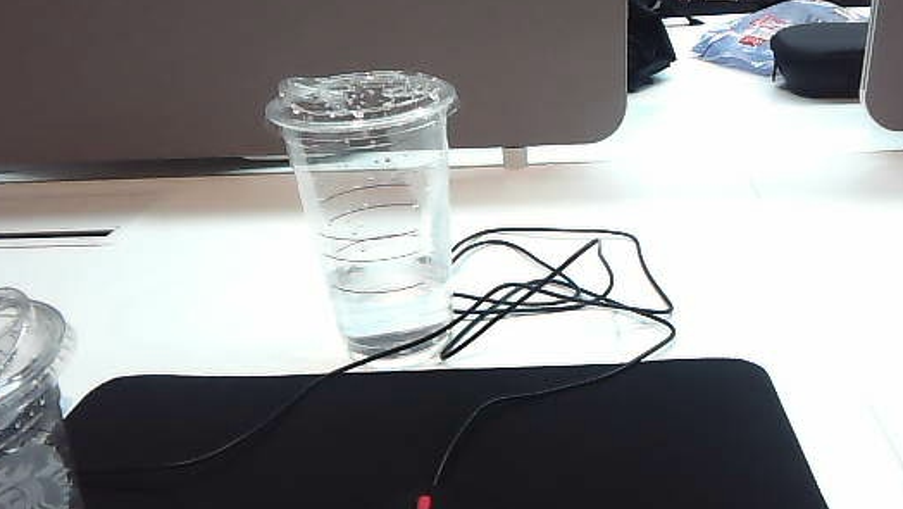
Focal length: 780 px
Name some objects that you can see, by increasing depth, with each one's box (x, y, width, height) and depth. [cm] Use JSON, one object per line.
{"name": "clear plastic cup", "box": [265, 71, 192, 284], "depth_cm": 37.1}
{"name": "thin black cable", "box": [79, 226, 597, 262], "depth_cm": 49.9}
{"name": "black case", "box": [770, 22, 99, 76], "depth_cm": 82.6}

